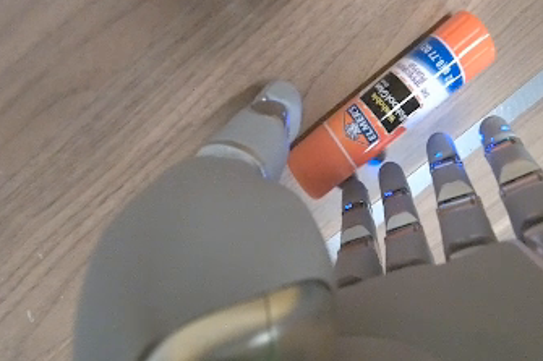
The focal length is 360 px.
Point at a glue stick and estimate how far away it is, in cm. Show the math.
Position in the image: (453, 54)
Opposite edges: (373, 82), (408, 125)
Size in pixels = √((408 − 373)² + (125 − 82)²) = 55 px
Physical size ≈ 2.4 cm
Distance = focal length × physical size / size in pixels = 360 × 2.4 / 55 = 15.7 cm
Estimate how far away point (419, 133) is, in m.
0.208
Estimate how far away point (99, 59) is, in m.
0.138
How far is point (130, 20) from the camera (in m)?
0.134
